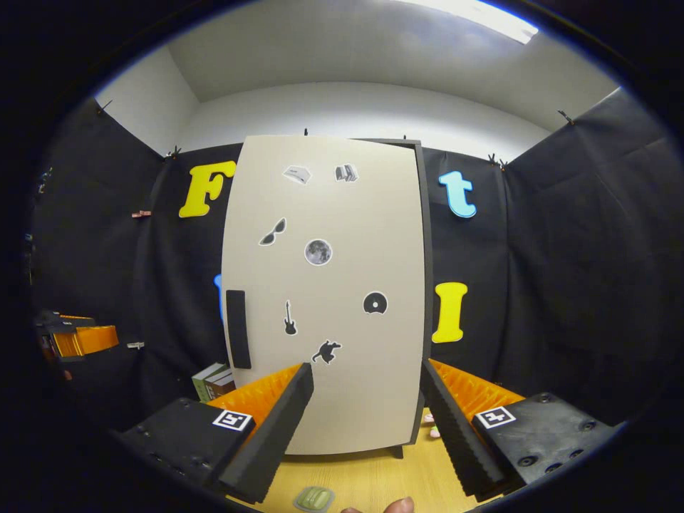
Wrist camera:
[INFO] the surface at 345,405 ↔ the surface at 344,251 distance: 354 millimeters
[INFO] the surface at 519,137 ↔ the surface at 201,335 distance: 2471 millimeters
[INFO] the surface at 313,225 ↔ the surface at 413,270 distance: 207 millimeters
